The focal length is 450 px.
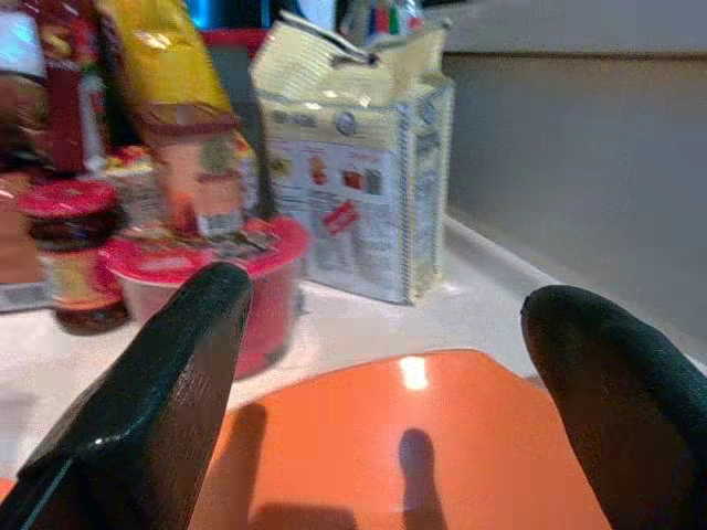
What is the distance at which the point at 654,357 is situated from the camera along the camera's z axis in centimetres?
6.8

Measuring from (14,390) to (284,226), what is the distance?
0.674ft

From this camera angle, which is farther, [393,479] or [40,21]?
[40,21]

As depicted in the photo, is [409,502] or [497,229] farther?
[497,229]

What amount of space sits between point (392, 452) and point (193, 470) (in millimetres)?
154

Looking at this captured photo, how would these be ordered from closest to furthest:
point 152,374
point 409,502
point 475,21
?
point 152,374
point 409,502
point 475,21

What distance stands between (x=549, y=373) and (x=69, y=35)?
36.9cm

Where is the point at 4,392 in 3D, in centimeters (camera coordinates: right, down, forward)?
(-22.7, 8.4, 28.7)

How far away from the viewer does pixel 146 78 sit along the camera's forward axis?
1.121 feet

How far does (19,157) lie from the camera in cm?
33.2

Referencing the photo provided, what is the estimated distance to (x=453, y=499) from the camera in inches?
7.73

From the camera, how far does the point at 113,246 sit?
0.294 metres

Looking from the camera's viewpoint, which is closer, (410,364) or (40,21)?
(410,364)

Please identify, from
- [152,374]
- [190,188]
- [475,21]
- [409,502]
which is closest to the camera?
[152,374]

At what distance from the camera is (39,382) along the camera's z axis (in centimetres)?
29.7

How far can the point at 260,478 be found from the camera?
0.183 m

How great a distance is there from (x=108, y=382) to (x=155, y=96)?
34.2cm

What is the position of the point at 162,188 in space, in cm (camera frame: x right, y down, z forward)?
(-13.0, -5.0, 29.9)

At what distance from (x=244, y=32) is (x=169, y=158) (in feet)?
0.627

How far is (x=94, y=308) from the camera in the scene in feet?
1.106

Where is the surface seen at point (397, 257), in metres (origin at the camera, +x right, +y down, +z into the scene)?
(0.033, -0.004, 0.366)

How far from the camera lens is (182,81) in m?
0.348

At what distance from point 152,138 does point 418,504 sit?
25.7cm
